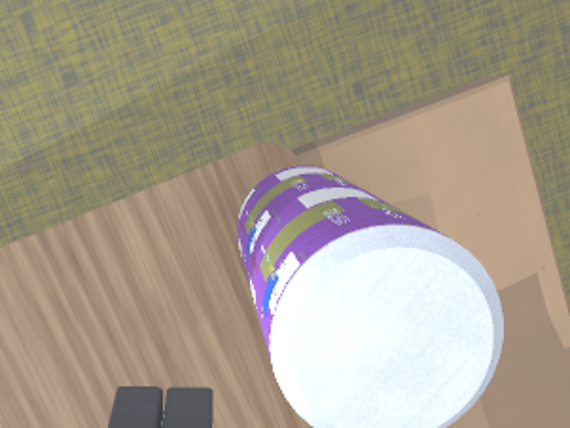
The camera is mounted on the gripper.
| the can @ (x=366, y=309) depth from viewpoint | 14 cm |
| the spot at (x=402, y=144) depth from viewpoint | 28 cm |
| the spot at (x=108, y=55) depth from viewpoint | 98 cm |
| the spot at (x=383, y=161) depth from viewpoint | 28 cm |
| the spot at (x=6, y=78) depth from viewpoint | 97 cm |
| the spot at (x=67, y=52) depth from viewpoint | 97 cm |
